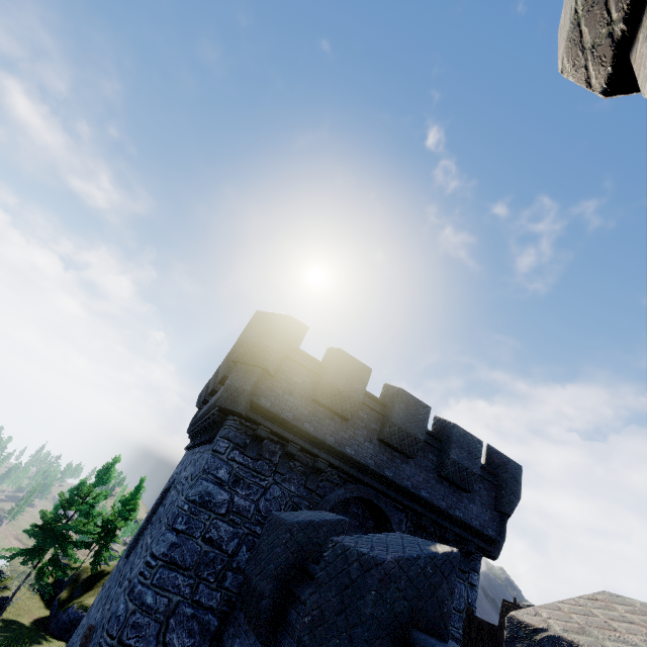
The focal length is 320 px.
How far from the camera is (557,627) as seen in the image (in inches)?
88.6

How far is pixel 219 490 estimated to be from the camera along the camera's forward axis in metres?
8.29

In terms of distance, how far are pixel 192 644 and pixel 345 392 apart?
6.62 m

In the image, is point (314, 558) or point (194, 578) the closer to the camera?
point (314, 558)

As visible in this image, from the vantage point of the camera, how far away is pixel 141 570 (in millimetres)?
7387

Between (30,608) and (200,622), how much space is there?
3696 cm

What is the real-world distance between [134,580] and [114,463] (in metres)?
27.8

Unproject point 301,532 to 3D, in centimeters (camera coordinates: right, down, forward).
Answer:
(-43, 409, 634)

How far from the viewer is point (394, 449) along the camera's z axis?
10305 mm

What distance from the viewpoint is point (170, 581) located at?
23.8ft

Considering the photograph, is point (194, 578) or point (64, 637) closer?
point (194, 578)

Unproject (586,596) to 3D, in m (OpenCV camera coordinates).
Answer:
(2.29, 2.38, 2.81)

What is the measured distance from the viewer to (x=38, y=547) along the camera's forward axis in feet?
82.5

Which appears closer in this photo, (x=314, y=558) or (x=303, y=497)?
(x=314, y=558)

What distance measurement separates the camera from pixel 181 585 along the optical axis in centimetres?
730

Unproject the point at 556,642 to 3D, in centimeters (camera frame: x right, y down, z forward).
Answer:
(154, 211, 214)

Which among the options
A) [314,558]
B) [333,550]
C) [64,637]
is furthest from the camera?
[64,637]

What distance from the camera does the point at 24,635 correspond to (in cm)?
2362

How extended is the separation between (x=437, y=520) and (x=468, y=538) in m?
1.38

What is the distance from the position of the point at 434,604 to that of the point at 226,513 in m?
5.86

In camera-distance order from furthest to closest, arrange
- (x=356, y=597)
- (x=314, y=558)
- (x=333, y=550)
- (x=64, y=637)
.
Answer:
(x=64, y=637) > (x=314, y=558) > (x=333, y=550) > (x=356, y=597)

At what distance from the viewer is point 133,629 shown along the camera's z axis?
6.73 m

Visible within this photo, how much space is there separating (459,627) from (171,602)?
27.8 ft
